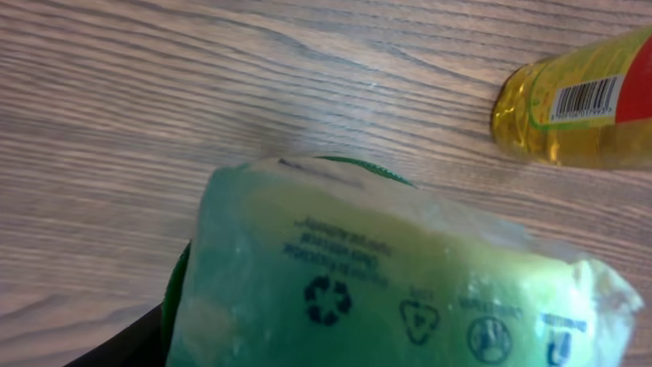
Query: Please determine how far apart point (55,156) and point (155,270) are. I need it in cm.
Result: 7.8 cm.
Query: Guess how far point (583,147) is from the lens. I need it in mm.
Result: 143 mm.
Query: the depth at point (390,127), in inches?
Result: 7.6 in.
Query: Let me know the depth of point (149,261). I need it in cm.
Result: 18.2 cm.
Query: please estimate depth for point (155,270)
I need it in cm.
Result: 18.2 cm.
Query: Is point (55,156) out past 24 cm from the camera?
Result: No.
